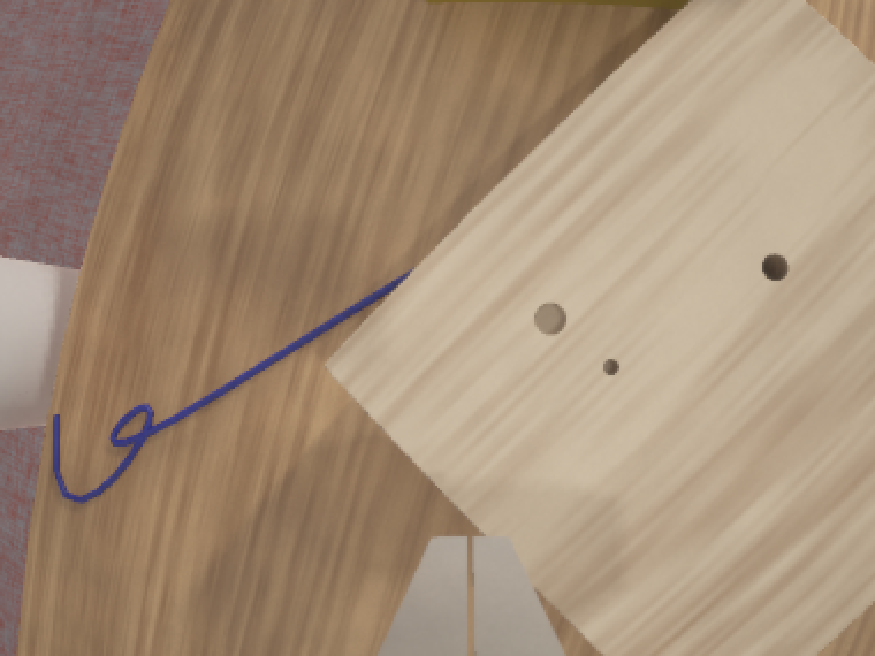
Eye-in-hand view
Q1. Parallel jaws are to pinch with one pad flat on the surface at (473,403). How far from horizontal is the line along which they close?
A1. Around 90 degrees

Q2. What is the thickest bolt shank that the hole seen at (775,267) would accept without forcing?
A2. Around 0.7 cm

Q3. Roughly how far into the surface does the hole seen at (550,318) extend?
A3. Around 0.5 cm

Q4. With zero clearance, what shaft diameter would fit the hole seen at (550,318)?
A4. Around 0.8 cm

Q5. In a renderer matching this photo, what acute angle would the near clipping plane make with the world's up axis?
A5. Around 77 degrees

